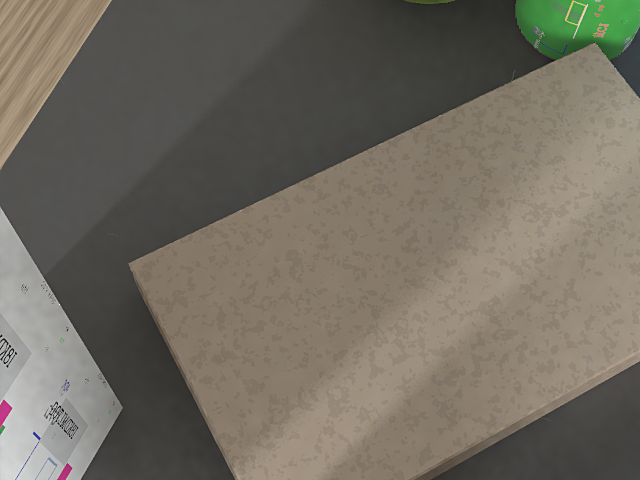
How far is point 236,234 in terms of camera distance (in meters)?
0.362

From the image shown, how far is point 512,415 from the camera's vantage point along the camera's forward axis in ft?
1.105

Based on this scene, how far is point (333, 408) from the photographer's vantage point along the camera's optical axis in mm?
337

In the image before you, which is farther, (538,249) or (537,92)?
(537,92)

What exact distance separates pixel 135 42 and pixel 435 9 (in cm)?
13.2

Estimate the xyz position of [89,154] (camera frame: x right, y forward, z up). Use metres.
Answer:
(-0.094, 0.405, 0.035)

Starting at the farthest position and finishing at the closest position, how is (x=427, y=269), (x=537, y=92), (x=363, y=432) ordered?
(x=537, y=92) → (x=427, y=269) → (x=363, y=432)

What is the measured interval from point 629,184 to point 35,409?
0.228 meters

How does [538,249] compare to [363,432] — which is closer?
[363,432]

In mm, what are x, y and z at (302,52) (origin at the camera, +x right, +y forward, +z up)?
(-8, 428, 80)

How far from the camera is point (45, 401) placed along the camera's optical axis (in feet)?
0.937

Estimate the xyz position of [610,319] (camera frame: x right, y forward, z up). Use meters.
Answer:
(0.103, 0.352, -0.028)

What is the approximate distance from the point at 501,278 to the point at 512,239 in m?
0.016

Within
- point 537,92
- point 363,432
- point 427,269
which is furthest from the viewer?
point 537,92

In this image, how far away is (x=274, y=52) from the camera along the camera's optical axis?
1.403 ft

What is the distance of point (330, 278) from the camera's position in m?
0.356

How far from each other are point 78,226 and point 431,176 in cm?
13.9

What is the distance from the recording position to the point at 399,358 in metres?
0.344

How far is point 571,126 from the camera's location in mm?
384

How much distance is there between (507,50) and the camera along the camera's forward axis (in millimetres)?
431

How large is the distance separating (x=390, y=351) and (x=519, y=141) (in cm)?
9.9

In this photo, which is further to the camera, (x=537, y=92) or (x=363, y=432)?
(x=537, y=92)

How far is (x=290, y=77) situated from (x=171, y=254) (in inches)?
4.18
